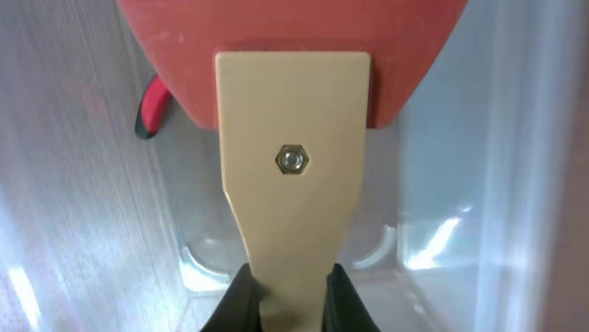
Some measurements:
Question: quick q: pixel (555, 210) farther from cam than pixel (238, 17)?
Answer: yes

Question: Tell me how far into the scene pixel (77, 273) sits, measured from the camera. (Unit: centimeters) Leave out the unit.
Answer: 22.7

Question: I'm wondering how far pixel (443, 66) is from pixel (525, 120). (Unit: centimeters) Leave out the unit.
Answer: 6.7

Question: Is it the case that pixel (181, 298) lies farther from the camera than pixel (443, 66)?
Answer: yes

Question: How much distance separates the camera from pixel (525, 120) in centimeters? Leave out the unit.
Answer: 20.5

